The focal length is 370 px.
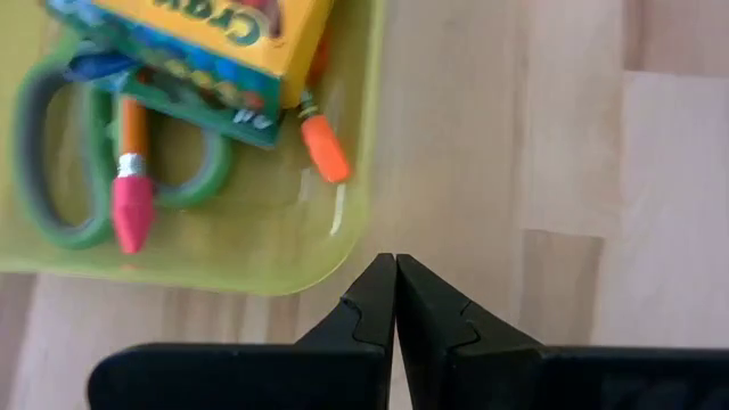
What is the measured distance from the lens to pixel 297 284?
137 mm

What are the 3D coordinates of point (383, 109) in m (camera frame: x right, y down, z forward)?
(0.006, -0.039, 0.145)

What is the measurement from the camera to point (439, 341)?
0.209 feet

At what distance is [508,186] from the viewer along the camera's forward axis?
0.145 metres

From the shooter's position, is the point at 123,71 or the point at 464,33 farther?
the point at 464,33

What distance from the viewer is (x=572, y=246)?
0.145m

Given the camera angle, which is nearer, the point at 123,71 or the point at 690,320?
the point at 123,71

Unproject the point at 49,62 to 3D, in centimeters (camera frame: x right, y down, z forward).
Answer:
(-11.8, -5.4, 13.5)

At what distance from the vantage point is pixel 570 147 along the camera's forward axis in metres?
0.147

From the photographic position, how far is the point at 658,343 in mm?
142

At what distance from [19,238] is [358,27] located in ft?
0.499

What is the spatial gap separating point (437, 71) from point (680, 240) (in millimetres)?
118

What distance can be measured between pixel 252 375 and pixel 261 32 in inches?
4.15

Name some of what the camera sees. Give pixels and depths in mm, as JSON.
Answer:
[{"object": "orange pencil", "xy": [132, 125], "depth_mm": 128}, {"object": "orange crayon", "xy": [322, 153], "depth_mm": 132}]

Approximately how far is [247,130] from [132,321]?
3.29 inches

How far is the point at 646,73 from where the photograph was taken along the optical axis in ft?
0.493

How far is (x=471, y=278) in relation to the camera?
5.56 inches
